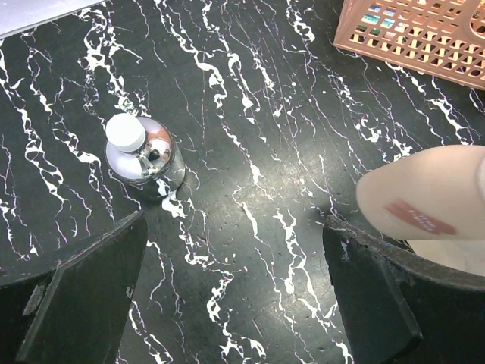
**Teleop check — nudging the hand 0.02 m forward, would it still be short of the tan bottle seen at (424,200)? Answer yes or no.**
yes

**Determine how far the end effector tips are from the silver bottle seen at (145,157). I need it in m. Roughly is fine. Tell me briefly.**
Close to 0.17 m.

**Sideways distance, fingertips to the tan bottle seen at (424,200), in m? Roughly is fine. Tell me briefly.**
Something like 0.15 m to the right.

